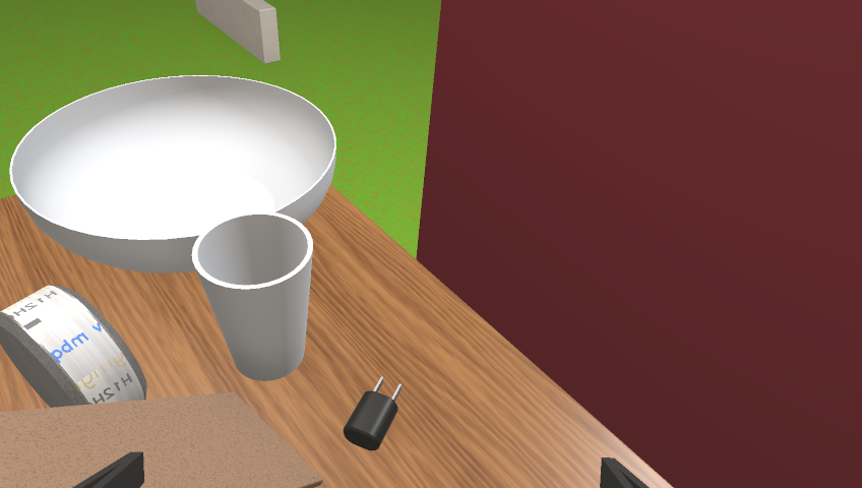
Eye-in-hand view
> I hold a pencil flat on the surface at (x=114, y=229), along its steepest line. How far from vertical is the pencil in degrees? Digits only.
63
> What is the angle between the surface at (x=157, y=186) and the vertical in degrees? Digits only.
89
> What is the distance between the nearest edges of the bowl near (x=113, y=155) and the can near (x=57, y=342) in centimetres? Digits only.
3.8
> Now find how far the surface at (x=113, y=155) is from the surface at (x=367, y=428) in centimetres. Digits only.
34.2
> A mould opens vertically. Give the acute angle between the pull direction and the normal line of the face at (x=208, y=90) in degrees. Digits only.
83
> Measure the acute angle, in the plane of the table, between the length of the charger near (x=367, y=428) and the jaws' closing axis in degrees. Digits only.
68
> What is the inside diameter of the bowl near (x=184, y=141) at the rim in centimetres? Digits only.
22.5
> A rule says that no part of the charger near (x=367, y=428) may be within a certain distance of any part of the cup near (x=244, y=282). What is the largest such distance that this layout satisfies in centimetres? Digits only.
5.1
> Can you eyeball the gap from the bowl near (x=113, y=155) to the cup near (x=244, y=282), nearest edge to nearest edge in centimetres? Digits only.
1.6
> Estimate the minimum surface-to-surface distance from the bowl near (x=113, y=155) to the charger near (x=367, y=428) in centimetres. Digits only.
12.3
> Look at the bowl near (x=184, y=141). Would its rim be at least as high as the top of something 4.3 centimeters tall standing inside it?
Yes.
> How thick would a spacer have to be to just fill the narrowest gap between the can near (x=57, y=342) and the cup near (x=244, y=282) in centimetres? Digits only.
4.7
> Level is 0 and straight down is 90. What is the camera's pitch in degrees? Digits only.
41
